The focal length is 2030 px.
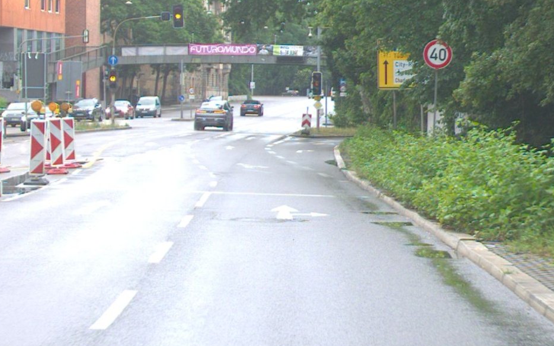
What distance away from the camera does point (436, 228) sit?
2669 centimetres

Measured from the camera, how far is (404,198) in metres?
36.0

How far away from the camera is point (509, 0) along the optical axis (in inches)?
1270

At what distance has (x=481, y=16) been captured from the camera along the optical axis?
38297 mm

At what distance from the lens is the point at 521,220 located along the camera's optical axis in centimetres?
2224

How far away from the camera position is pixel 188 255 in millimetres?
20862

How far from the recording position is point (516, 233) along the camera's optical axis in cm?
2229

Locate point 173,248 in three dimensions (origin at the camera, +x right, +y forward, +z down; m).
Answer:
(-1.10, 21.81, 0.80)

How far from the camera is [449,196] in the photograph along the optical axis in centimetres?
2698

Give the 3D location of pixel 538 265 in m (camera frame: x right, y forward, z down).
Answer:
(2.48, 19.20, 0.88)

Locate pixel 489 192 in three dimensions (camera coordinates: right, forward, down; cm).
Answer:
(246, 2344, 23)

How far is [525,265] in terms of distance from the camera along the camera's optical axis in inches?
755
